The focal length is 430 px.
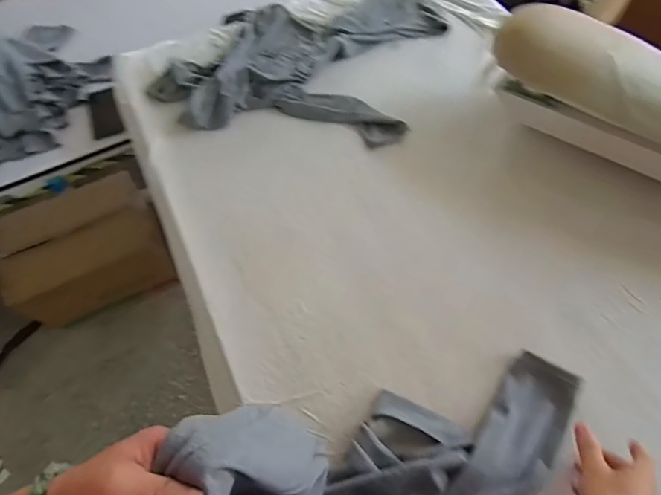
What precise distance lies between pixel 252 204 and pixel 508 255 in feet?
1.468

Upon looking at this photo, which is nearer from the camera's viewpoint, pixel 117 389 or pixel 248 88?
pixel 248 88

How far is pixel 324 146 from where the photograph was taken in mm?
846

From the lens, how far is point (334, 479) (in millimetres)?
552

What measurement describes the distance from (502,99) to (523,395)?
55.0 cm

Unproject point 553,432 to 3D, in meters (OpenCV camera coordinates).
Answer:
(0.297, 0.246, 0.580)

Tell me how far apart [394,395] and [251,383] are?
0.669 feet

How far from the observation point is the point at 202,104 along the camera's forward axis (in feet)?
2.847

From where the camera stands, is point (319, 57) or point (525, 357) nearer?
point (525, 357)

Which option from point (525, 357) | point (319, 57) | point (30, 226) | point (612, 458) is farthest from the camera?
point (30, 226)

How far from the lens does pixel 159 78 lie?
975 millimetres

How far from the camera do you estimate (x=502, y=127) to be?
83.7 cm

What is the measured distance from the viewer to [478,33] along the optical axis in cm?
98.0

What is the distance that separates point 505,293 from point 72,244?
150.3cm

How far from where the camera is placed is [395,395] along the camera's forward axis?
611 millimetres

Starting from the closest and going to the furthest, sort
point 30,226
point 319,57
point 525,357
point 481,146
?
point 525,357 → point 481,146 → point 319,57 → point 30,226

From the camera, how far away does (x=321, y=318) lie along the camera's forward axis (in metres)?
0.700

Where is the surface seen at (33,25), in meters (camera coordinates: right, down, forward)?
(-0.882, -0.662, 1.275)

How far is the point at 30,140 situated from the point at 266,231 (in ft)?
2.379

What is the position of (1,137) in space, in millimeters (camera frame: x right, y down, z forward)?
(-772, -261, 1013)

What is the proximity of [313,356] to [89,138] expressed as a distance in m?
0.859

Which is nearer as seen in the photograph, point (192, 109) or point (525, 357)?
point (525, 357)

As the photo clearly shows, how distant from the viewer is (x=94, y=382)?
161.3 centimetres
